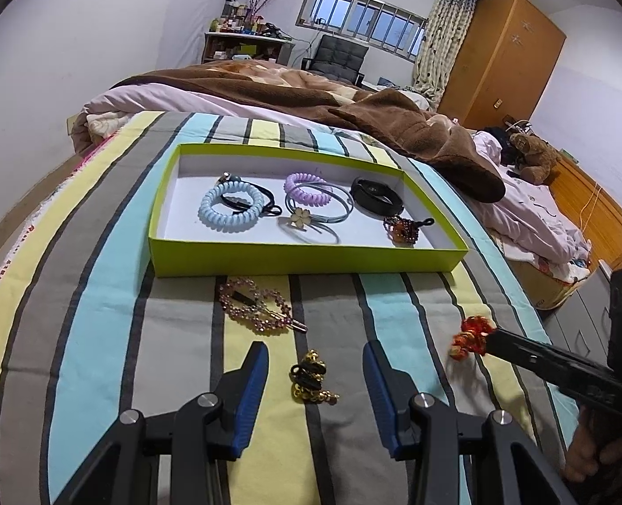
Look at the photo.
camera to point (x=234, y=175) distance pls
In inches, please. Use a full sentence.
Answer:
By my estimate, point (x=234, y=175) is 10.8 in from the camera.
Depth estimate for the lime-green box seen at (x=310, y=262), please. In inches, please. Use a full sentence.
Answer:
The lime-green box seen at (x=310, y=262) is at a depth of 7.5 in.
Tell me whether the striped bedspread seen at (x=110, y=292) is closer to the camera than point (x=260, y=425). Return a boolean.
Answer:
False
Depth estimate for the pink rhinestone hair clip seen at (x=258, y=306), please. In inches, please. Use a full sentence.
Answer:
The estimated depth of the pink rhinestone hair clip seen at (x=258, y=306) from the camera is 6.6 in.
